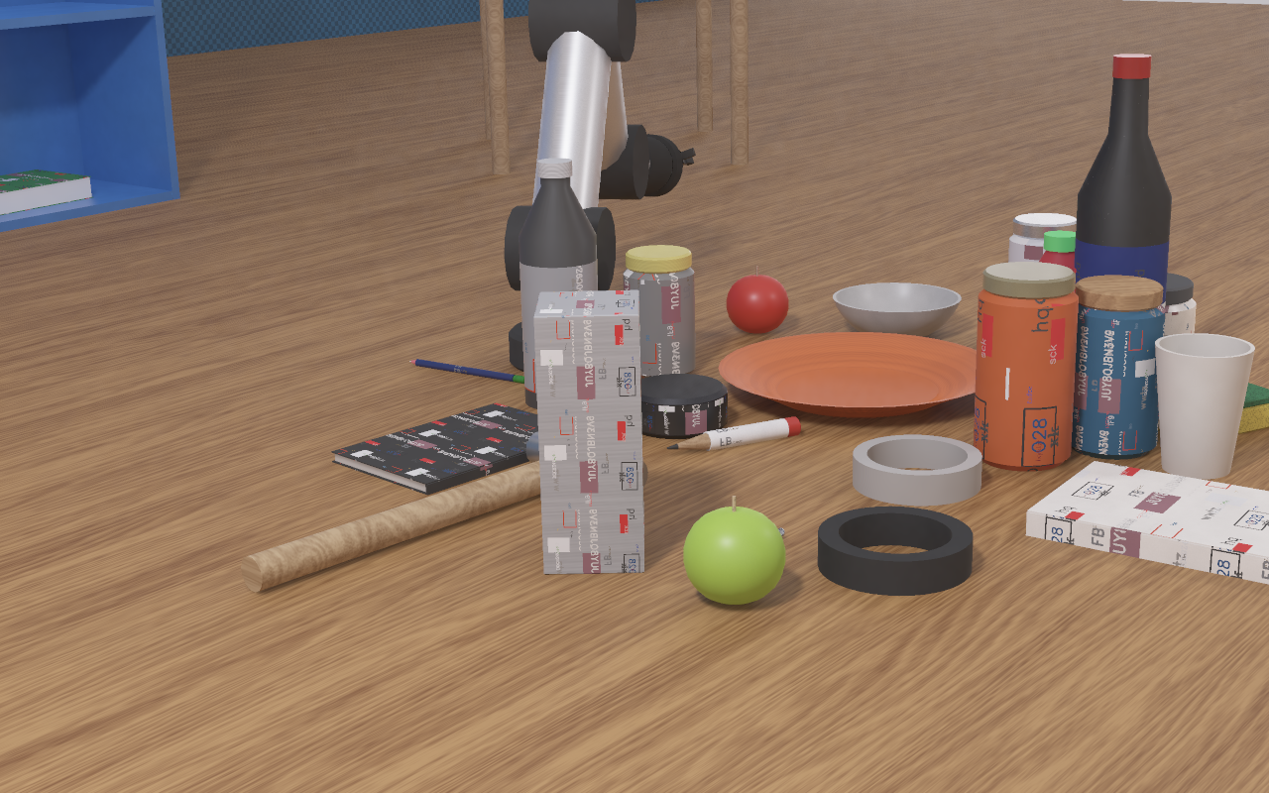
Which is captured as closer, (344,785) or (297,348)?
(344,785)

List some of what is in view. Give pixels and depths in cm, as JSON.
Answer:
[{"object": "jar", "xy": [663, 307], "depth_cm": 162.3}]

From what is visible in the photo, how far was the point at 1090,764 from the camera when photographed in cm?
93.4

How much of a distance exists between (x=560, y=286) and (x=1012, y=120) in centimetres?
190.9

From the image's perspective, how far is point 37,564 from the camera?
124.1 cm

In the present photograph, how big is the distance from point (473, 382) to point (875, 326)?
15.74 inches

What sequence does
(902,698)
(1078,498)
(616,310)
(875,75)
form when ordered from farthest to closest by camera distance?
(875,75) > (1078,498) > (616,310) > (902,698)

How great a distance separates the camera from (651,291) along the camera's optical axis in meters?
1.619

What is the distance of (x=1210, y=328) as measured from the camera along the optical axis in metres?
1.786

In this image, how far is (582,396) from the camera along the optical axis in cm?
116.5

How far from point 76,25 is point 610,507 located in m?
1.822

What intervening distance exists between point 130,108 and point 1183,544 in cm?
191.5

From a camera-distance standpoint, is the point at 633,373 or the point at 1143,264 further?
the point at 1143,264

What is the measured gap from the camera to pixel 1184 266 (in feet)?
6.758

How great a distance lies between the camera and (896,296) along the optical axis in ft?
6.031

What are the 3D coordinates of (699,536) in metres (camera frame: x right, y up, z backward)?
(0.041, -0.089, -1.128)

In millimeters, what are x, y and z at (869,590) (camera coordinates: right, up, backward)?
(153, -126, -1158)

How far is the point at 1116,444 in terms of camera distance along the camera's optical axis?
139.5 centimetres
